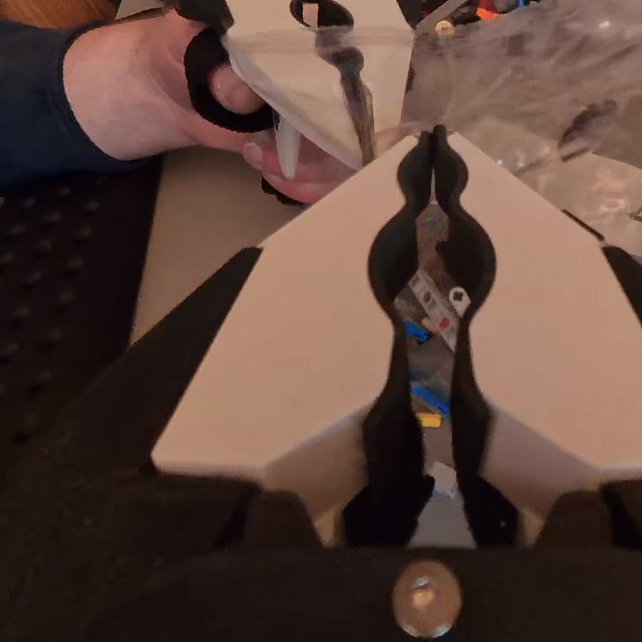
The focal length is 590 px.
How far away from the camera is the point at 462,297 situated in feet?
0.797

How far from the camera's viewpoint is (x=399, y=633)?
0.054 meters

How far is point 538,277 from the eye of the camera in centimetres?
8.5

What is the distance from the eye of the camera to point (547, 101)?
0.892 feet

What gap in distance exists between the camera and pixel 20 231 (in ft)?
1.253

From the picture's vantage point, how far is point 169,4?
20.48 inches

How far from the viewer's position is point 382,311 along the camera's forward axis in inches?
3.35

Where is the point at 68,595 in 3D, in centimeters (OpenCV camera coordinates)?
(-2.1, 2.3, 6.5)

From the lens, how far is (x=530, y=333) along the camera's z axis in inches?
3.06

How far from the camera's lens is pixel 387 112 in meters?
0.155
